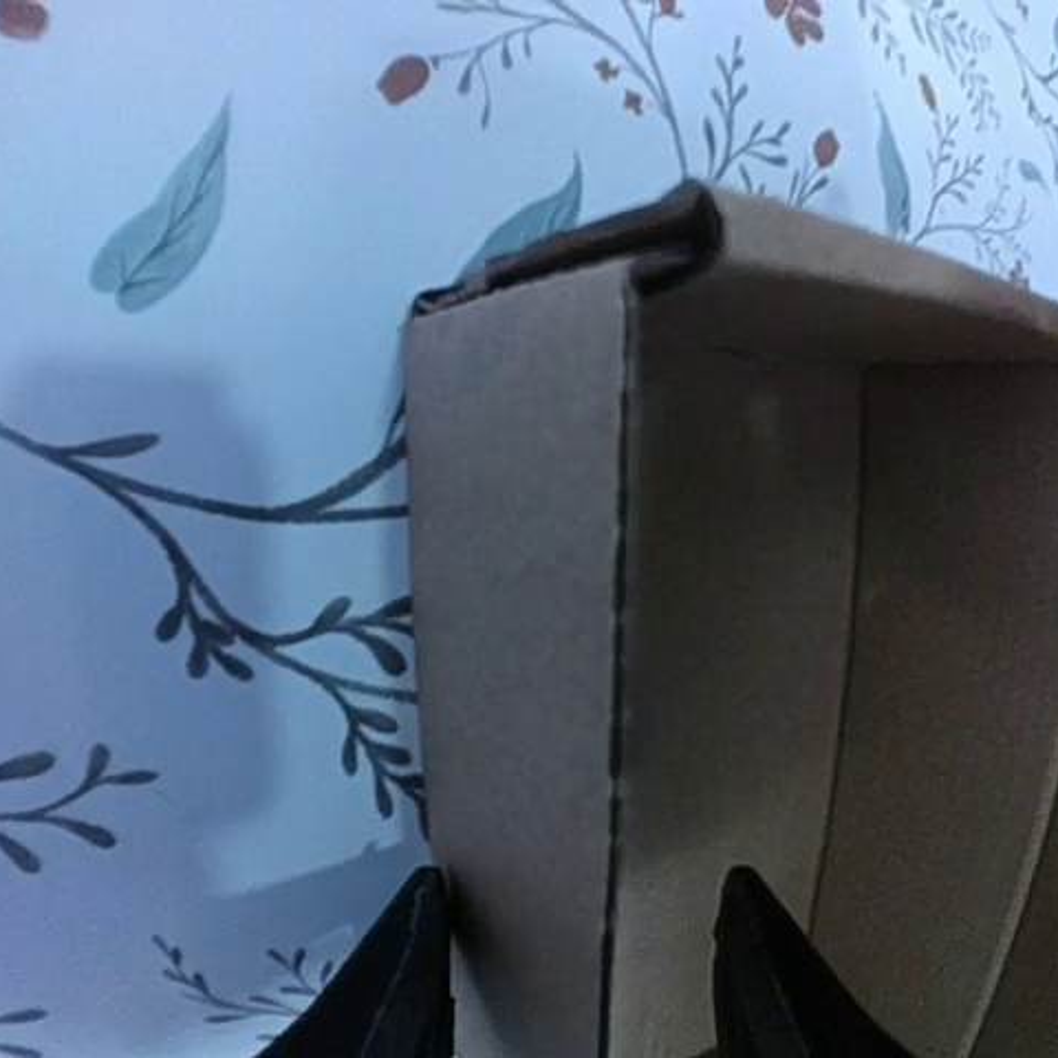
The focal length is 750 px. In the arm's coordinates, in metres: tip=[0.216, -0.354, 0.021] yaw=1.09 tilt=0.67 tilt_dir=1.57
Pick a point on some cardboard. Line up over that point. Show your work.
Cardboard: at (818, 583)
Spot straight below the gripper: (515, 845)
Error right in the picture ≈ 0.058 m
Error up in the picture ≈ 0.035 m
Picture right, in the arm's axes = (cos(yaw), sin(yaw)) = (cos(1.09), sin(1.09)) = (0.462, 0.887)
Picture up, in the arm's axes = (-sin(yaw), cos(yaw)) = (-0.887, 0.462)
Move = error right × picture right + error up × picture up = 0.058 × (0.462, 0.887) + 0.035 × (-0.887, 0.462) = (-0.004, 0.068) m
Goal = tip + move = (0.216, -0.354) + (-0.004, 0.068) = (0.212, -0.286) m
Distance to move = √((-0.004)² + 0.068²) = 0.068 m
Already lined up (within 0.02 m)? 0.068 ≥ 0.02, so no
